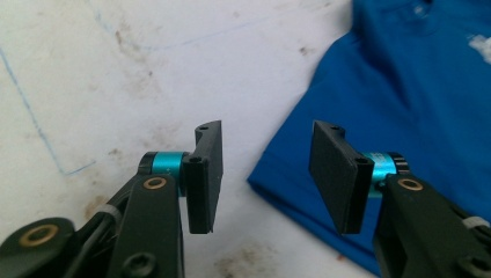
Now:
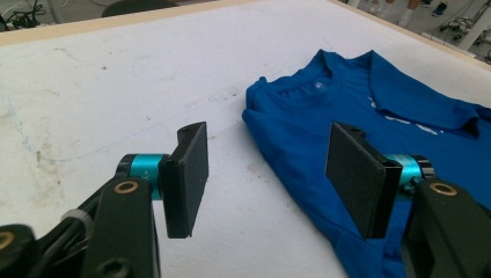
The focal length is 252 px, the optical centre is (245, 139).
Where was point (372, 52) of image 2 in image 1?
out of view
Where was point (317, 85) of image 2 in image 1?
[417, 9]
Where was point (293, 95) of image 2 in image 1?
[391, 17]
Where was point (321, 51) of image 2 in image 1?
out of view
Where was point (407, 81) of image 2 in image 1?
out of view
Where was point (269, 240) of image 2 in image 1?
hidden
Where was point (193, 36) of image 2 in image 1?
out of view
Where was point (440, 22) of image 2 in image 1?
out of view
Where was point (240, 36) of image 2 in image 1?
out of view
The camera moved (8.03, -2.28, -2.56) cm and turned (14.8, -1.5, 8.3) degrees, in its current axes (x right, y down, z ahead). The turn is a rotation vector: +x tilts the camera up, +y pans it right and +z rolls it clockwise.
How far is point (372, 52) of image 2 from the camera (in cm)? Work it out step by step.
Same point in image 1: out of view, so can't triangulate
Depth ≈ 35.8 cm
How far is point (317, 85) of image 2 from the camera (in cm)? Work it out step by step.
Same point in image 1: (417, 9)
Lens distortion: small
Corrected for the turn = (417, 9) rotated by (-14.8, 1.5, -8.3) degrees = (394, 61)
Shift in x = 394 - 317 = 77 px
Pixels from centre = 394 - 245 = 149 px
Depth = (focal length × move right - pixels from centre × move ahead) / shift = (252 × 8.03 - 149 × (-2.56)) / 77 = (2023.56 - (-381.44)) / 77 = 2405 / 77 = 31.2 cm
